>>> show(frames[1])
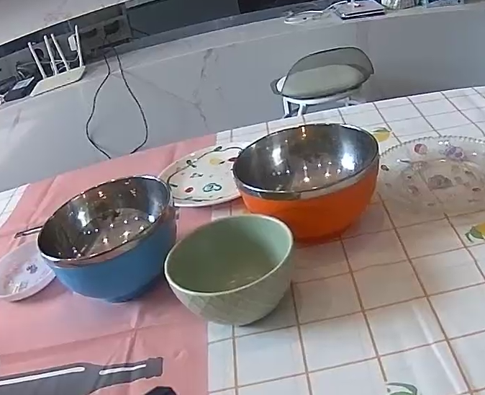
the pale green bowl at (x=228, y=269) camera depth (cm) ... 42.2
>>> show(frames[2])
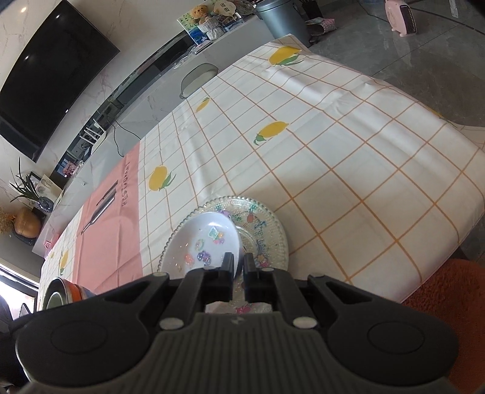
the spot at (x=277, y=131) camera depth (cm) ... 27.1
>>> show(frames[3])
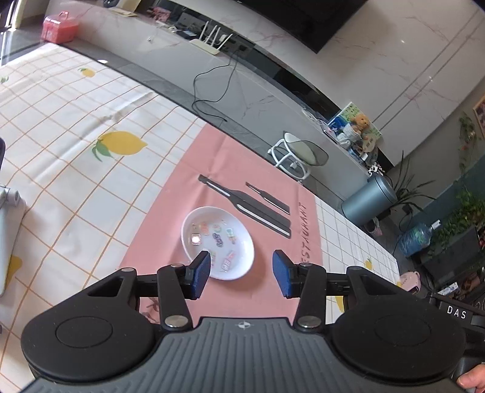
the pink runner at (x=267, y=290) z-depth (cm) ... 27.0
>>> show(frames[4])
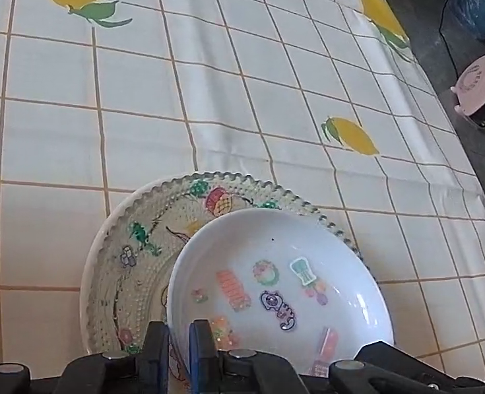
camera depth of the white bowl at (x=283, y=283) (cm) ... 19.4
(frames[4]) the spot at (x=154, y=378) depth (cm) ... 10.3
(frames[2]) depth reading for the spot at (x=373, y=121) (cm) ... 20.0
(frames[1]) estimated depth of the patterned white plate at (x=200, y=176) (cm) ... 60.7
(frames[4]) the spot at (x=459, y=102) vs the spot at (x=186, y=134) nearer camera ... spot at (x=186, y=134)
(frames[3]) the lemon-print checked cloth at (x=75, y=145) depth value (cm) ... 22.4
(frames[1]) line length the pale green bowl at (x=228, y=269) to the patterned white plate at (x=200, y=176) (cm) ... 20.4
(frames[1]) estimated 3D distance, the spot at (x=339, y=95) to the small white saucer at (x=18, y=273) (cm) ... 105.9
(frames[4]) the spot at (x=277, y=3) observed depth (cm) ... 38.2
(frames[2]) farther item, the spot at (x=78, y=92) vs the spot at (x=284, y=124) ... spot at (x=78, y=92)
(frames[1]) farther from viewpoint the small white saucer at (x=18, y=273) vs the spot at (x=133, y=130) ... spot at (x=133, y=130)
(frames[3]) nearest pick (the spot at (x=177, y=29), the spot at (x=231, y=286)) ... spot at (x=231, y=286)
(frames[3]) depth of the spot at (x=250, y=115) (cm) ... 134.0
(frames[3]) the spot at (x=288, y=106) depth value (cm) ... 127.0
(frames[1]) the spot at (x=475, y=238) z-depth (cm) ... 41.0
